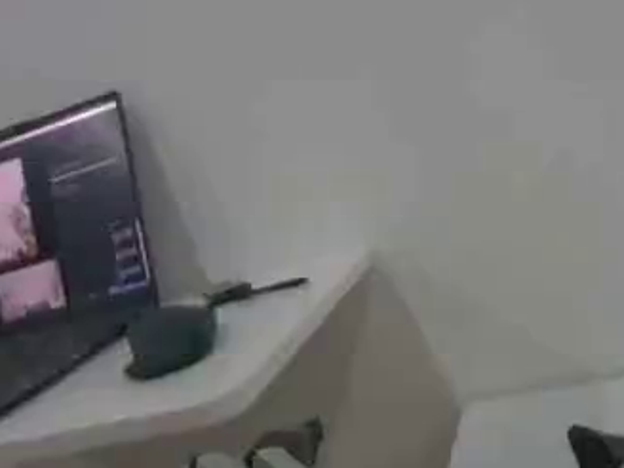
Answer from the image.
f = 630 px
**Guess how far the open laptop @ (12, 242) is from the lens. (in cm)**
Maybe 79.3 cm.

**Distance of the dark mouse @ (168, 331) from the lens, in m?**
That's 0.480 m.

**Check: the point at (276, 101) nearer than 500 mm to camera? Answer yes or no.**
No

